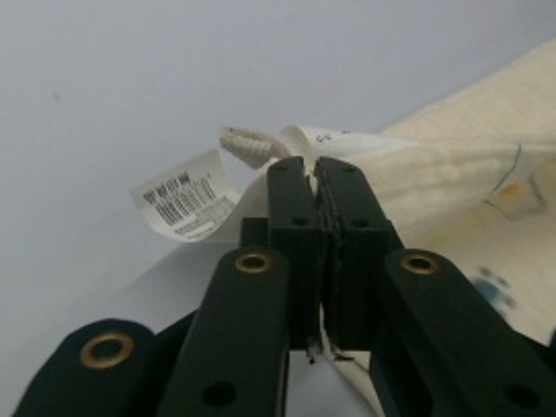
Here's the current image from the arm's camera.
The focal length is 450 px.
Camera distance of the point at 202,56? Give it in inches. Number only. 8.1
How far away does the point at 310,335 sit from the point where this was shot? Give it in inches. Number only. 3.3
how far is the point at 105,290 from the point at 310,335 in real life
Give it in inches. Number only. 3.3
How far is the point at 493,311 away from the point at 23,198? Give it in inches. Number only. 6.1
